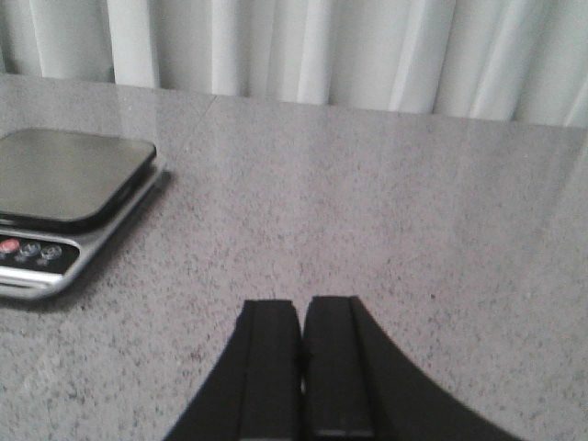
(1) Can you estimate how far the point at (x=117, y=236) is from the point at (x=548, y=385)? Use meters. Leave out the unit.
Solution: 0.307
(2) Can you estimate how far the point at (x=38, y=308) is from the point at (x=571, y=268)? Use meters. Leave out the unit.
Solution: 0.388
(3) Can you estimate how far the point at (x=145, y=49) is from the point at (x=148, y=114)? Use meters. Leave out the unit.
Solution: 0.138
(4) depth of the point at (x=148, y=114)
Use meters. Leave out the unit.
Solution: 0.578
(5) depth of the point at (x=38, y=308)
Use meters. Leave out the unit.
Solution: 0.281
